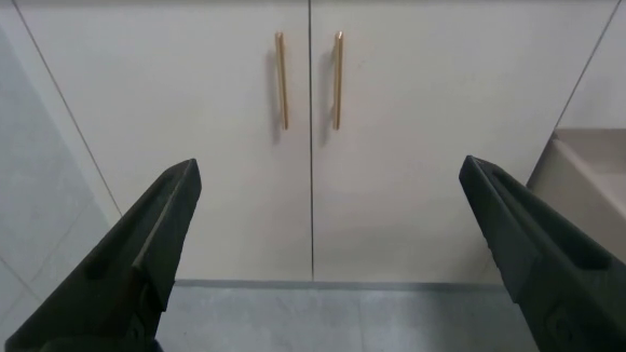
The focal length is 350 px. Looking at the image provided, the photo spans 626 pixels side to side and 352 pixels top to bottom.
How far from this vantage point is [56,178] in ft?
1.706

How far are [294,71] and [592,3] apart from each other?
1.135 ft

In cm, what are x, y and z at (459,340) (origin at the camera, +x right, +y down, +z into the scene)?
(31.8, 35.9, 75.7)

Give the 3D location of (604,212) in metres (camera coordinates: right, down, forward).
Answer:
(0.357, 0.044, 0.431)

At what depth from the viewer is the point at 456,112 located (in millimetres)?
493

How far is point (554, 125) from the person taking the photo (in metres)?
0.501

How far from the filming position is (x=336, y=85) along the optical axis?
0.440m

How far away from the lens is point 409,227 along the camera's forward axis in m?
0.647

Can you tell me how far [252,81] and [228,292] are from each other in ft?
1.911

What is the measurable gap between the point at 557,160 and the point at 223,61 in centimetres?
49.4

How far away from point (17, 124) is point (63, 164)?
0.093 m

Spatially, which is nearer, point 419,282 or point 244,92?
point 244,92

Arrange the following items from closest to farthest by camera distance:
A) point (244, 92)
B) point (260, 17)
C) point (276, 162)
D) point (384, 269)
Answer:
1. point (260, 17)
2. point (244, 92)
3. point (276, 162)
4. point (384, 269)

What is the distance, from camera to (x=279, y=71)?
0.428 m

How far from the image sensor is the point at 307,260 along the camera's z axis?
28.40 inches

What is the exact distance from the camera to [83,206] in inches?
22.81

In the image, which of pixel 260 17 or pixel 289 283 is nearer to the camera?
pixel 260 17

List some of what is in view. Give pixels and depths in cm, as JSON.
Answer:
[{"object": "cabinet doors", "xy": [303, 148], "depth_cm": 53.8}]
